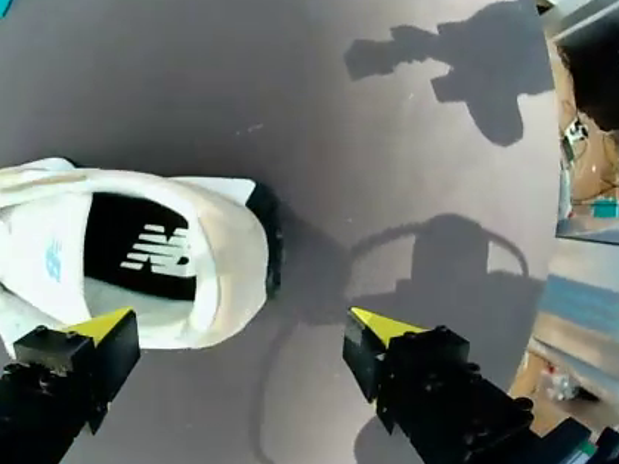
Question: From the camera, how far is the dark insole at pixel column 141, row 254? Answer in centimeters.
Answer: The dark insole at pixel column 141, row 254 sits about 16.5 centimeters away.

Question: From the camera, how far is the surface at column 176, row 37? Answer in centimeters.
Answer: Approximately 19.3 centimeters.

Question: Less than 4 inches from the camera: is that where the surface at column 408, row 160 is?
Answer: no

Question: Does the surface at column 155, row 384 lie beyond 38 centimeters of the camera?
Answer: no

